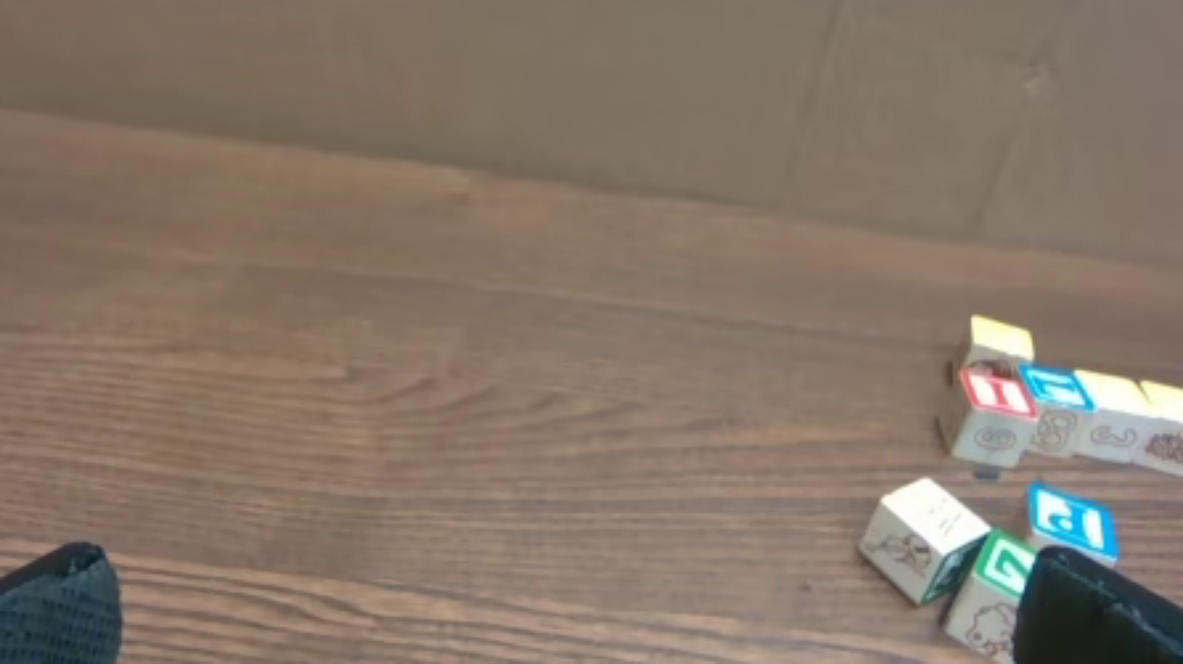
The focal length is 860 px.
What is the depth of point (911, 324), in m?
0.501
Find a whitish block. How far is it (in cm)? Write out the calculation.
Location: (927, 535)
Edges: (889, 579), (953, 498)
Size in the image = √((953 − 889)² + (579 − 498)²) = 103 px
Physical size ≈ 3.9 cm
Depth = focal length × physical size / size in the image = 860 × 3.9 / 103 = 32.6 cm
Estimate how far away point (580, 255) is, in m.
0.520
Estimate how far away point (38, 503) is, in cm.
30.5
